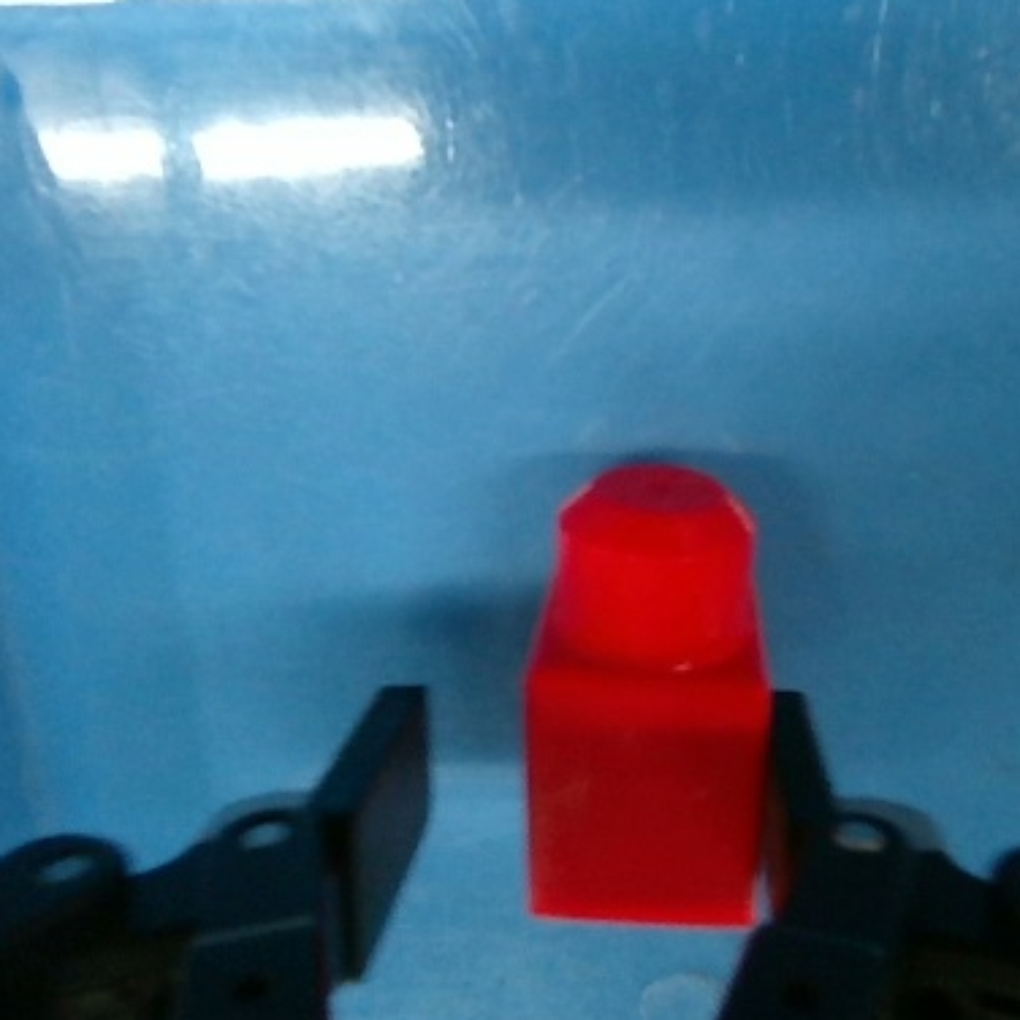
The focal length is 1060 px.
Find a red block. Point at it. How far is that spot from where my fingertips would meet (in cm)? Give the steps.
Where the fingertips would meet: at (588, 786), depth ~ 16.4 cm
Red block: at (646, 731), depth ~ 13.1 cm
Forward = object depth - fingertip depth = 13.1 - 16.4 = -3.3 cm
Right of the fingertips ~ 0.9 cm
Down from the fingertips ~ -1.9 cm
Straight-line distance = sqrt(forward**2 + right**2 + down**2) = sqrt((-3.3)**2 + 0.9**2 + (-1.9)**2) = 3.9 cm
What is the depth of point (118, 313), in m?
0.148
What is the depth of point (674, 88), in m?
0.139
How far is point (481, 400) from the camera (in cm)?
15.1
